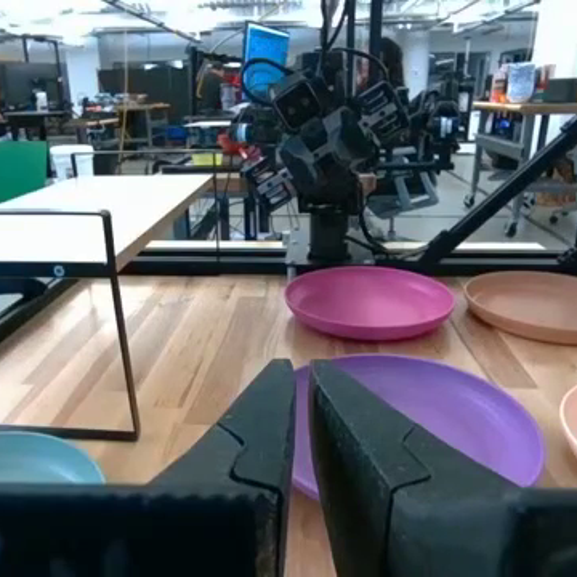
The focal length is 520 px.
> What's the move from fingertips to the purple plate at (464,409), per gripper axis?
Right: 15.5 cm, then down: 17.5 cm, then forward: 26.4 cm
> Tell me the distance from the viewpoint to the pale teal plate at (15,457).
37.3 cm
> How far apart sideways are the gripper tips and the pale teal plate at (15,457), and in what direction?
Left: 18.7 cm
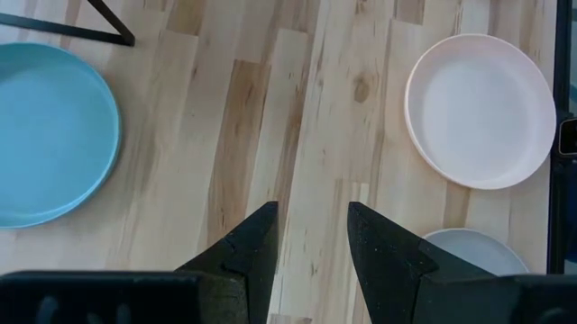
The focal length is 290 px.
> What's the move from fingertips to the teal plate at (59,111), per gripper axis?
Left: 25.7 cm, then up: 0.4 cm, then forward: 21.1 cm
